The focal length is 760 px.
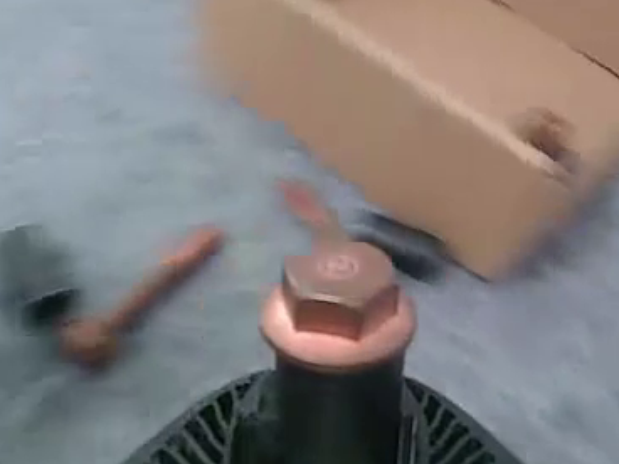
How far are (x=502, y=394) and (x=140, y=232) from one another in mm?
154

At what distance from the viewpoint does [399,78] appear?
292mm

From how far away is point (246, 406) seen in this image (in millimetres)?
115

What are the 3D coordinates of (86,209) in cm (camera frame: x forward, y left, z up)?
(31.2, 8.8, 0.9)

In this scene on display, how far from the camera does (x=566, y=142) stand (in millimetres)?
377

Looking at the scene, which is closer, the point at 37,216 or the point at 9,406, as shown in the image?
the point at 9,406

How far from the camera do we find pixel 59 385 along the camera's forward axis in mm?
262

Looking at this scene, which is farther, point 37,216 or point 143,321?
point 37,216

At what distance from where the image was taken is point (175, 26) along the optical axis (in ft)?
1.299

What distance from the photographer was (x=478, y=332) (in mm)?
296

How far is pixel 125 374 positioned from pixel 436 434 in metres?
0.179

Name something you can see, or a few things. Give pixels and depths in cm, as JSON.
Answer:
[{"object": "sleeve", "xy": [333, 441], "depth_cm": 10.8}]

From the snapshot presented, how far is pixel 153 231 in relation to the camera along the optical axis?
0.309m

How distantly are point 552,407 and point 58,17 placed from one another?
293mm

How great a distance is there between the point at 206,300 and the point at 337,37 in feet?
0.380

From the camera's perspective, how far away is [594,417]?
27.6 centimetres

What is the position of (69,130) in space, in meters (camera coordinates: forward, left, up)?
(0.340, 0.102, 0.043)
